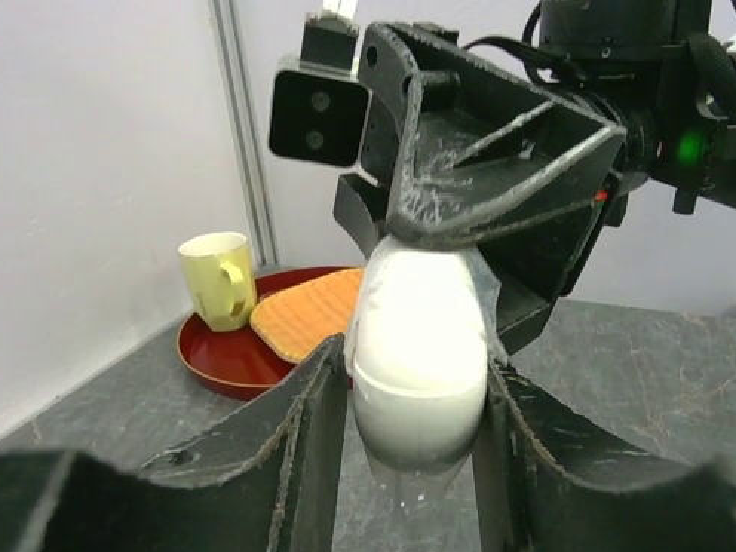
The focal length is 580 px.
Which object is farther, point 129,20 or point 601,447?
point 129,20

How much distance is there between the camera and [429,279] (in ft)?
0.395

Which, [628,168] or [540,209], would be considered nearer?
[540,209]

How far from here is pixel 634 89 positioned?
256mm

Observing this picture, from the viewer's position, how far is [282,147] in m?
0.264

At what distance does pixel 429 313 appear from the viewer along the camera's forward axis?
114 mm

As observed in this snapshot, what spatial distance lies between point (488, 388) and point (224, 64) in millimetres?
872

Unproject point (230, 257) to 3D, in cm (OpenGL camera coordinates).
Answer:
(-16.2, 2.2, -70.8)

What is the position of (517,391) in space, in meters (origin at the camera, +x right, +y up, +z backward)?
(0.027, -0.021, -0.104)

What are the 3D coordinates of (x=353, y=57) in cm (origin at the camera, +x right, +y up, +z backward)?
(-0.6, 9.4, -24.9)

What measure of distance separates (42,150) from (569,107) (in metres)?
0.650

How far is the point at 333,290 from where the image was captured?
0.797 meters

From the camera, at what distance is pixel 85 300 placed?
2.389 ft

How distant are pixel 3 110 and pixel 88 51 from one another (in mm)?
126

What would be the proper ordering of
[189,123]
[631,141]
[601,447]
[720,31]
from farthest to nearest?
[189,123], [720,31], [631,141], [601,447]

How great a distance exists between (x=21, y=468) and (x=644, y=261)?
2.616 ft

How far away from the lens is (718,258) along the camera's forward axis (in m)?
0.694

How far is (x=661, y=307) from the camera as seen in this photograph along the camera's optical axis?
2.452ft

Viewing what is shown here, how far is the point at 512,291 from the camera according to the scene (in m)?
0.192

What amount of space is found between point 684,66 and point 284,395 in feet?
0.770

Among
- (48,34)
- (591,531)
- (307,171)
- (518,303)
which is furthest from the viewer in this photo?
(307,171)

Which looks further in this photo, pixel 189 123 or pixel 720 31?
pixel 189 123

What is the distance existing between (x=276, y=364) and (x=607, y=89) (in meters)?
0.511
